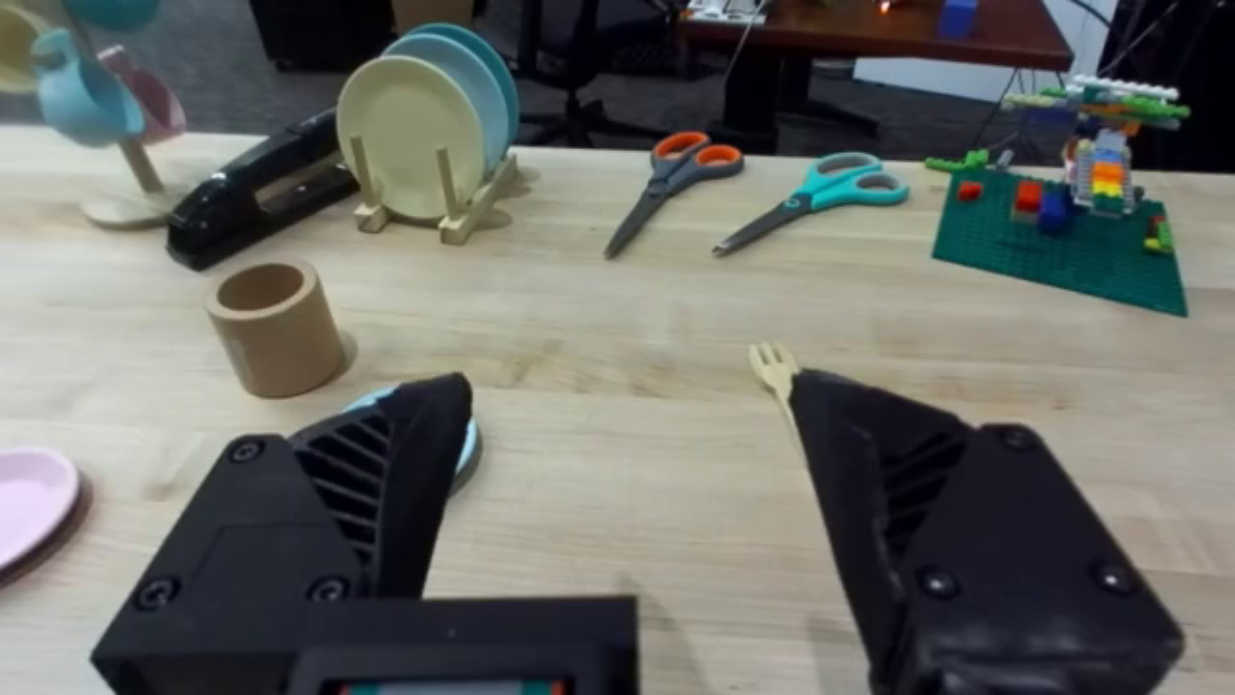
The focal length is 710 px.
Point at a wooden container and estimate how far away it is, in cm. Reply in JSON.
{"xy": [276, 327], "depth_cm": 37.2}
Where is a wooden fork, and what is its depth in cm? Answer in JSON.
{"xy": [774, 371], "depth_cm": 41.4}
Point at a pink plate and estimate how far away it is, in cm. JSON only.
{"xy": [29, 506], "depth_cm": 33.7}
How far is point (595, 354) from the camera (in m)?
0.432
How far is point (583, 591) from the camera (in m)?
0.314
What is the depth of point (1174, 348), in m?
0.445
